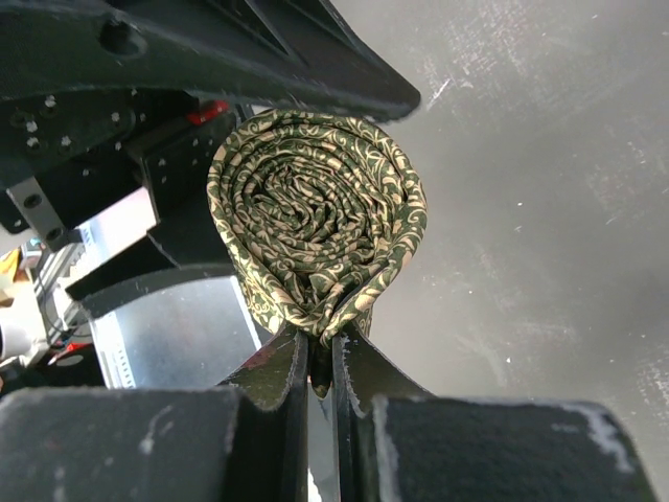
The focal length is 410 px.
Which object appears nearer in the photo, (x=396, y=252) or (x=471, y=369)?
(x=396, y=252)

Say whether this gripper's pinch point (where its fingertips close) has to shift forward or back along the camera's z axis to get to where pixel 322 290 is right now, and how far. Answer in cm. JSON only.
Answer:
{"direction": "back", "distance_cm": 3.6}

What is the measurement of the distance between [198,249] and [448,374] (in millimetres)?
229

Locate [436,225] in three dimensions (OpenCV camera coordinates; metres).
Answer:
(0.080, -0.023, 0.320)

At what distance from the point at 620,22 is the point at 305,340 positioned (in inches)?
10.51

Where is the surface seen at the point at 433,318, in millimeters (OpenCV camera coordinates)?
(79, 51, 329)

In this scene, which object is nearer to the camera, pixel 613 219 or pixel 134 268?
pixel 134 268

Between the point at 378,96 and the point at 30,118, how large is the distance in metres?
0.10

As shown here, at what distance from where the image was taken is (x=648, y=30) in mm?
228

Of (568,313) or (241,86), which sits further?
(568,313)

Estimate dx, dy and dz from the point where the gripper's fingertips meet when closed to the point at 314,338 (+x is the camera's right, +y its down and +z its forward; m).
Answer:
(-0.002, 0.002, -0.042)

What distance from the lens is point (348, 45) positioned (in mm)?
119

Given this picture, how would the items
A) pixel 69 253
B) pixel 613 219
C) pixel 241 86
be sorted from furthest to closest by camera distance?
1. pixel 69 253
2. pixel 613 219
3. pixel 241 86

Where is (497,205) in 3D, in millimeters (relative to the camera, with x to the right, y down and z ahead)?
(115, -35, 289)

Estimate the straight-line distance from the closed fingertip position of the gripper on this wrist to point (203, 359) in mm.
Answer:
440

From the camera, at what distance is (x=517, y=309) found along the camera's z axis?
0.29m

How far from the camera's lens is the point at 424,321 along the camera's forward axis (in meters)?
0.33

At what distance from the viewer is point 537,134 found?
268 mm

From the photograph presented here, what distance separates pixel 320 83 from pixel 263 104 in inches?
0.63

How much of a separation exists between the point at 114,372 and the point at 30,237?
67.7 centimetres

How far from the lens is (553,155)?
0.26 m

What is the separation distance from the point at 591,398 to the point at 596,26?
23.1 centimetres

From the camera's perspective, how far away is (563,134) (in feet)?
0.85

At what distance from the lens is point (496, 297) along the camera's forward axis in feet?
0.97

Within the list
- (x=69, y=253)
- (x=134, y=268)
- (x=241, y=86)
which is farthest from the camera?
(x=69, y=253)

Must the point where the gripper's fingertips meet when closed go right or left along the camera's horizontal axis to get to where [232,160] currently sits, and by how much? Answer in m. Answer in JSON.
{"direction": "left", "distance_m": 0.029}

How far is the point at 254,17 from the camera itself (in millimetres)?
108
